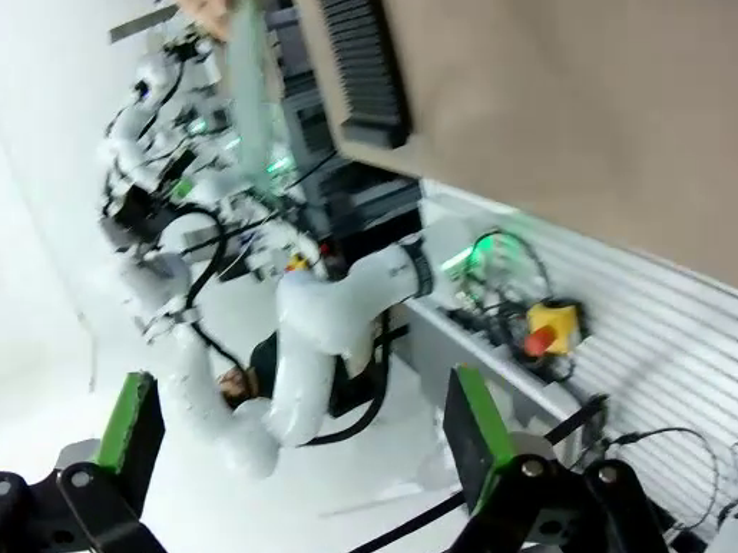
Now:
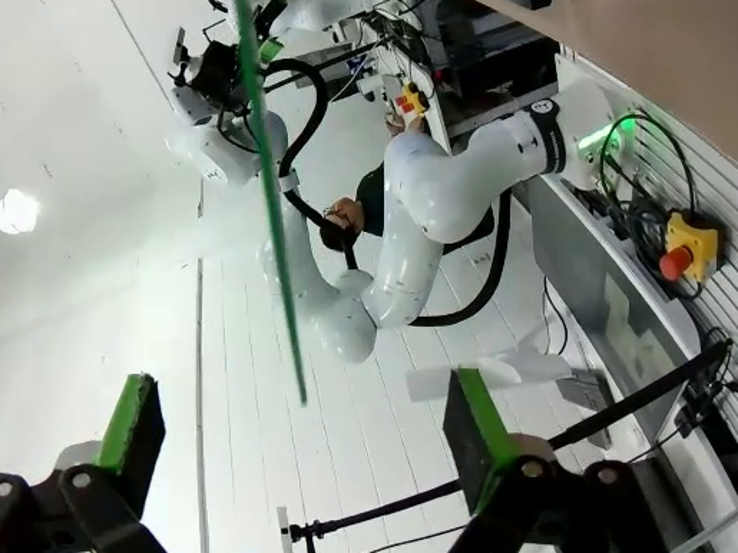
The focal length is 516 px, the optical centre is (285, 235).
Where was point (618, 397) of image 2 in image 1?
hidden
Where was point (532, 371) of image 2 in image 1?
[434, 482]
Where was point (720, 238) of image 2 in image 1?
[578, 313]
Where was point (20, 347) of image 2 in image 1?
out of view
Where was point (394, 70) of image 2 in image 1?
[282, 244]
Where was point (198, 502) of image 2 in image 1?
out of view
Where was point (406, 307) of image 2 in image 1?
[305, 422]
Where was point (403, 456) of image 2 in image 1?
out of view
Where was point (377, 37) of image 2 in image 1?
[266, 214]
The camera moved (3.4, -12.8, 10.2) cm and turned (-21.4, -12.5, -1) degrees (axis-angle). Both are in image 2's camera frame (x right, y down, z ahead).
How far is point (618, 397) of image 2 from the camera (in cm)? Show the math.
In image 1: hidden, so can't triangulate
Estimated depth ≈ 99.6 cm
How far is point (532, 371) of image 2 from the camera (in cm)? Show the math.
In image 1: (434, 482)
Lens distortion: too large to triangulate
Estimated depth ≈ 104.4 cm
